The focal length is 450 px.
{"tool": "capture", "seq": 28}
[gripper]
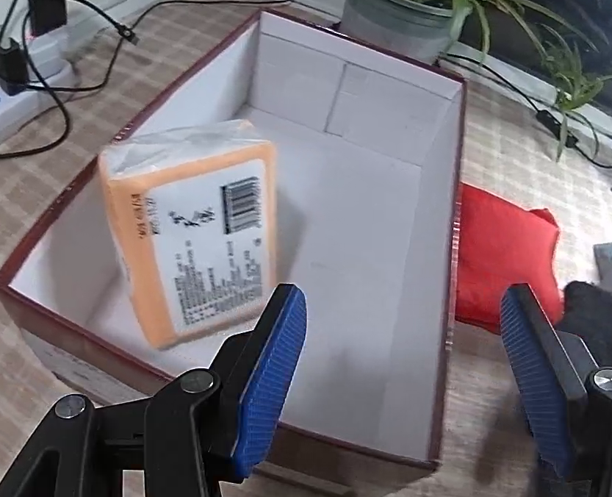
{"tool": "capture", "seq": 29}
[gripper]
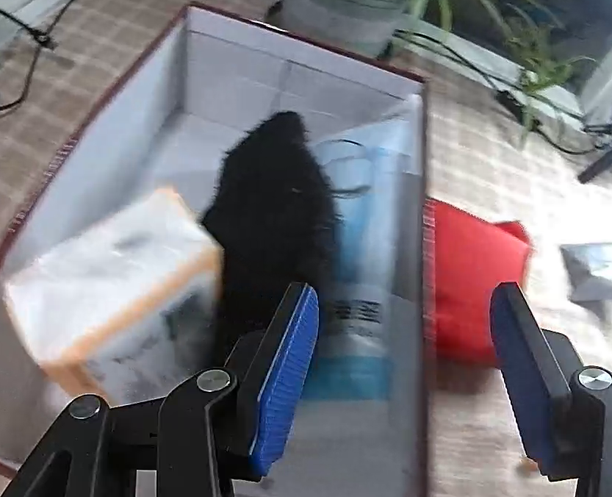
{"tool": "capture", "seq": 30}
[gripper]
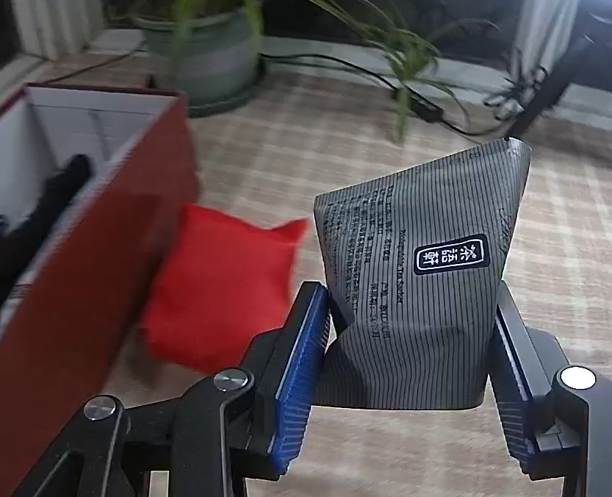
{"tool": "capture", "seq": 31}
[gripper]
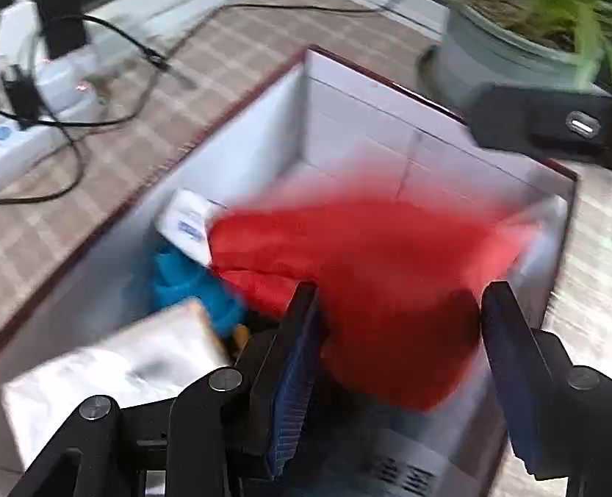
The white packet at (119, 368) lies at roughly 13.8 centimeters from the camera.
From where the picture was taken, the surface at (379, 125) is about 28.4 centimeters away.
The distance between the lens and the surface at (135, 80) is 38.5 centimeters.
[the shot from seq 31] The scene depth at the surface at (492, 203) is 27.5 centimeters.
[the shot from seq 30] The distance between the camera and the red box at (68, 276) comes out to 23.0 centimeters.
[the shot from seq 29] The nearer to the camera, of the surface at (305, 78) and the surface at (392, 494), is the surface at (392, 494).
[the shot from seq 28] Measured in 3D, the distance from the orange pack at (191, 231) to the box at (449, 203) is 14.0 centimeters.
